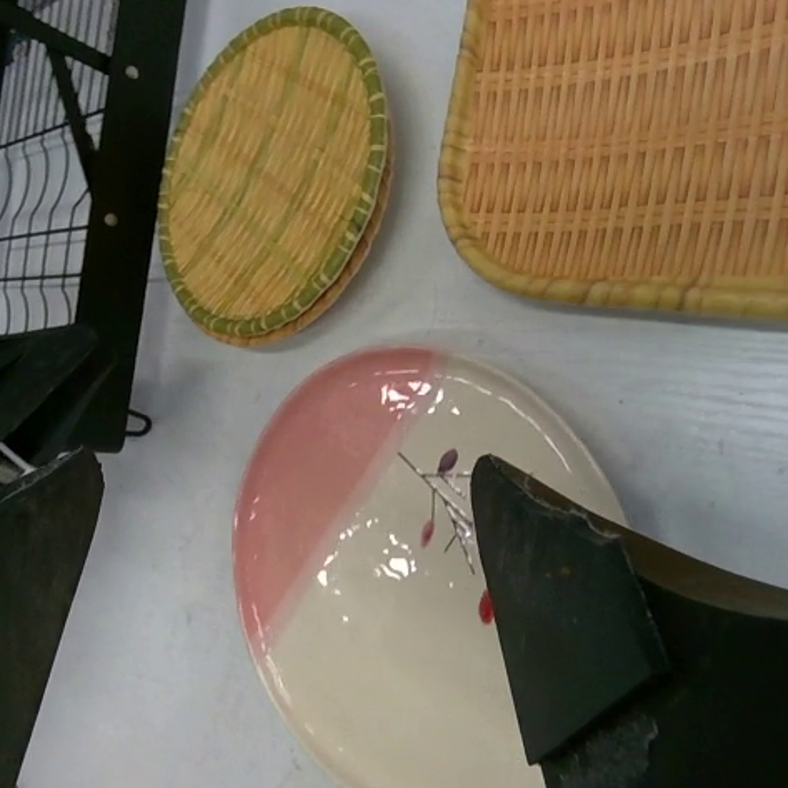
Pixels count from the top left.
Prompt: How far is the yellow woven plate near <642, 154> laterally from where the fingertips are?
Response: right 13.2 centimeters

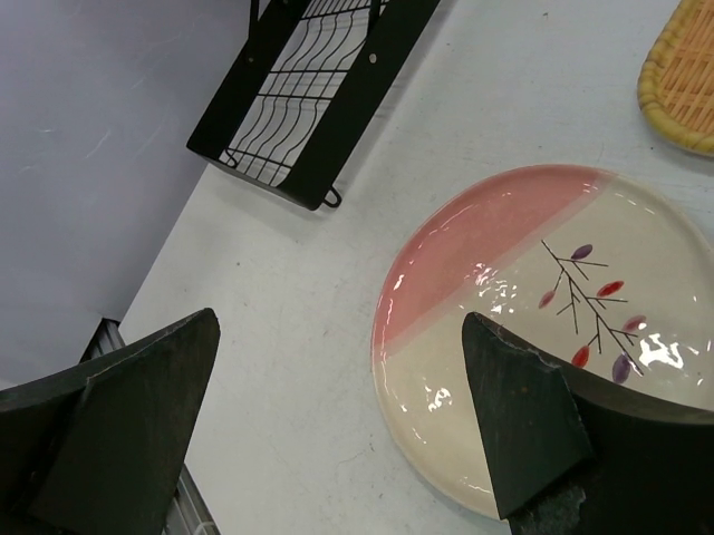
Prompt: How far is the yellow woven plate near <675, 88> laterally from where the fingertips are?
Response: right 19.0 centimeters

